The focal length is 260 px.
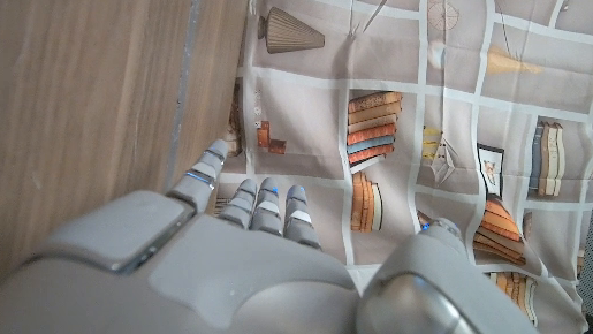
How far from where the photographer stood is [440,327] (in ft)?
0.158

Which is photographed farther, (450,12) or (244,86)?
(450,12)

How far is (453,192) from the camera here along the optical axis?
0.539 metres

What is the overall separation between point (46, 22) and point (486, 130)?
69.2 centimetres

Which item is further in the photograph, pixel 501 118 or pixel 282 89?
pixel 501 118

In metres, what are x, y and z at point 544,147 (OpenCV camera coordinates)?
(0.567, -0.040, 0.596)

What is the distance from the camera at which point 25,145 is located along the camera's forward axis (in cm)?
9.1

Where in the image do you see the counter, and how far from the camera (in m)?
(47, 93), 0.097 m

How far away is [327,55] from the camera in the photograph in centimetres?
52.6

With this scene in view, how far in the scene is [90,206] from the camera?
0.130 metres

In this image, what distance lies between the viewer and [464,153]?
53.1 cm

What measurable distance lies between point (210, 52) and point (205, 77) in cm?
2.8

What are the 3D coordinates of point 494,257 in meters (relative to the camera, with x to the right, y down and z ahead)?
(0.455, 0.193, 0.591)

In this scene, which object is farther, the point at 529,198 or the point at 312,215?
the point at 529,198

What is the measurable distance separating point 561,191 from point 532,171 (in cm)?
8.4

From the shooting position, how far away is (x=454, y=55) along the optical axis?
1.749ft

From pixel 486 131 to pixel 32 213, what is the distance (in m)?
0.702

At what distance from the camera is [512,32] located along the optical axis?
1.825 feet
